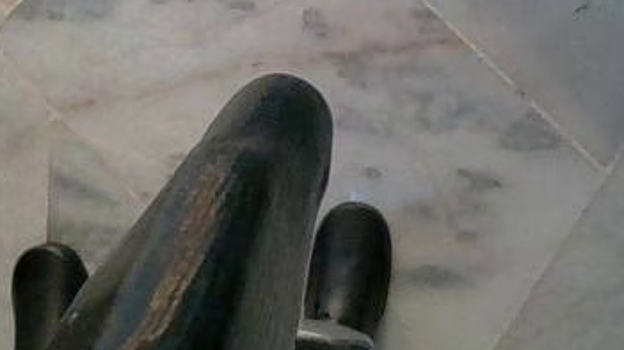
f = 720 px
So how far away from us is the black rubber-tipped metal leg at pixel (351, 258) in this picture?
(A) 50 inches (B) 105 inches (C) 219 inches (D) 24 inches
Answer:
D
